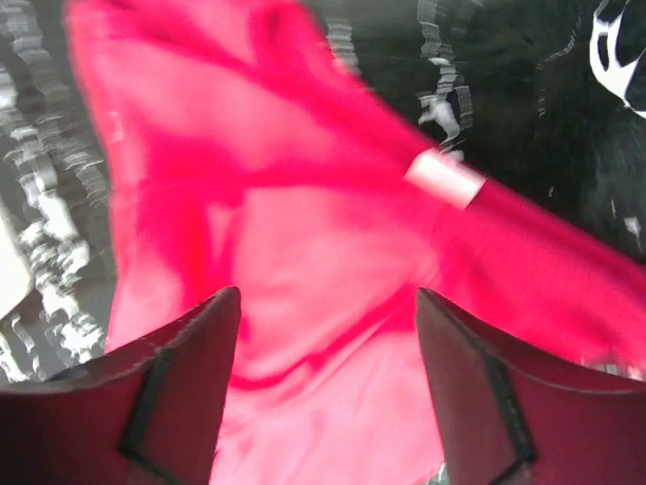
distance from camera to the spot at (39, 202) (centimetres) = 26.9
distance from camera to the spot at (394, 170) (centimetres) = 16.7
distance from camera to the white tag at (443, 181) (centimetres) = 15.6
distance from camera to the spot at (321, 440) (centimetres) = 23.7
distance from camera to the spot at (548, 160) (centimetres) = 15.4
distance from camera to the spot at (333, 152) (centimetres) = 17.3
